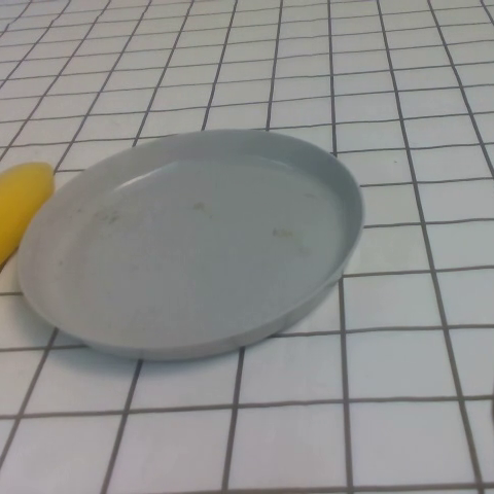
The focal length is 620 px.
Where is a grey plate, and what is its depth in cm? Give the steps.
Location: (198, 242)
Endpoints: (18, 267), (361, 224)
Size in the image = √((361 - 18)² + (267 - 224)²) = 346 px
Actual size ≈ 17.6 cm
Depth = focal length × actual size / size in the image = 620 × 17.6 / 346 = 31.5 cm
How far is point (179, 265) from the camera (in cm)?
32.4
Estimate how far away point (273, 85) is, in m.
0.475
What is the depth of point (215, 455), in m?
0.243
